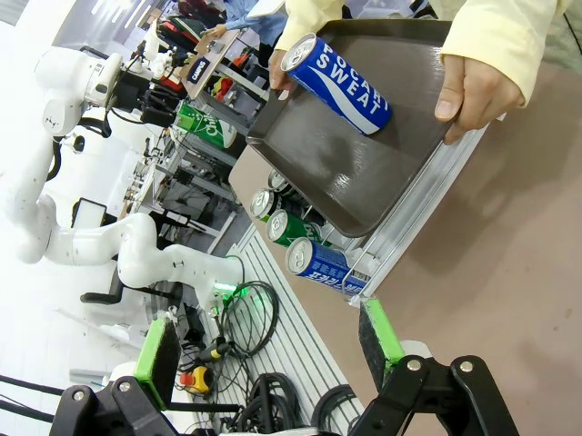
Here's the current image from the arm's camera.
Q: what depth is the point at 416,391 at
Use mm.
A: 83 millimeters.
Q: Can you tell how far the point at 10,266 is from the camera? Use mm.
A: 2276 millimeters.
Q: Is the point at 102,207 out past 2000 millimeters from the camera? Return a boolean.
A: False
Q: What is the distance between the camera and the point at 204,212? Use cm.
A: 352.5 centimeters.
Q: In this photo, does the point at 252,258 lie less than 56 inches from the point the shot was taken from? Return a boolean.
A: True
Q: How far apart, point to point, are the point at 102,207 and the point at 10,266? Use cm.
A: 223.8 centimeters.
